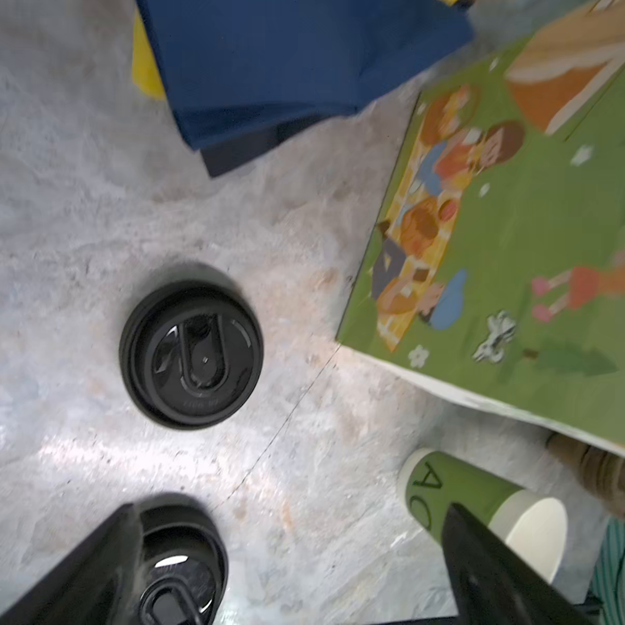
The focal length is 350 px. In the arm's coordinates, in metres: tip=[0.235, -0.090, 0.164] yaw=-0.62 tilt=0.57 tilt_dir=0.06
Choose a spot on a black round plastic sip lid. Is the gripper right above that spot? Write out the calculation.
Black round plastic sip lid: at (192, 344)
Spot straight below the gripper: (190, 389)
Gap right in the picture ~ 0.002 m
Gap up in the picture ~ 0.025 m
Picture right, in the arm's axes = (cos(yaw), sin(yaw)) = (cos(-0.62), sin(-0.62)) = (0.814, -0.581)
Picture up, in the arm's axes = (-sin(yaw), cos(yaw)) = (0.581, 0.814)
Move = gap right * picture right + gap up * picture up = 0.002 * (0.814, -0.581) + 0.025 * (0.581, 0.814) = (0.016, 0.019) m
Goal = tip + move = (0.235, -0.090) + (0.016, 0.019) = (0.251, -0.071) m
Distance to move = sqrt(0.016**2 + 0.019**2) = 0.025 m
Lined up (within 0.02 m)? 0.025 >= 0.02, so no
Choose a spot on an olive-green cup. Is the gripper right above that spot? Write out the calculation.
Olive-green cup: at (439, 480)
Spot straight below the gripper: (190, 389)
Gap right in the picture ~ 0.206 m
Gap up in the picture ~ -0.102 m
Picture right, in the arm's axes = (cos(yaw), sin(yaw)) = (cos(-0.62), sin(-0.62)) = (0.814, -0.581)
Picture up, in the arm's axes = (-sin(yaw), cos(yaw)) = (0.581, 0.814)
Move = gap right * picture right + gap up * picture up = 0.206 * (0.814, -0.581) + (-0.102) * (0.581, 0.814) = (0.108, -0.203) m
Goal = tip + move = (0.235, -0.090) + (0.108, -0.203) = (0.343, -0.293) m
Distance to move = sqrt(0.108**2 + (-0.203)**2) = 0.230 m
Lined up (within 0.02 m)? 0.230 >= 0.02, so no
